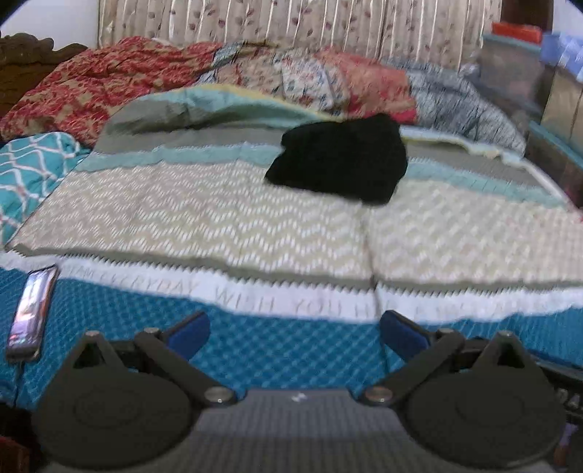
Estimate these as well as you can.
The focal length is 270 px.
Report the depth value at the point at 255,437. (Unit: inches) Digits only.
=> 2
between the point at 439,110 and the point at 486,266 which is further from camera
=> point at 439,110
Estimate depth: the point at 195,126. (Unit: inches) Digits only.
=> 26
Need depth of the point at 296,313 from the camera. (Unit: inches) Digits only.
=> 11
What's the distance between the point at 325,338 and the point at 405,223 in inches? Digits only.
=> 10
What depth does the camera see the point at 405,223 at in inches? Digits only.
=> 16
